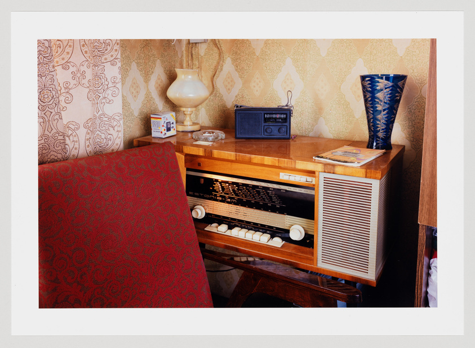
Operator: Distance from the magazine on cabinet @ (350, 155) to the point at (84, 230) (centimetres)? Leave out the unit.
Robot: 92
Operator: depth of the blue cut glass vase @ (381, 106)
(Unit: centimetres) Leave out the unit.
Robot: 181
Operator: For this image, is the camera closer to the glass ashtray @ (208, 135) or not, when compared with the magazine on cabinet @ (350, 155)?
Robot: no
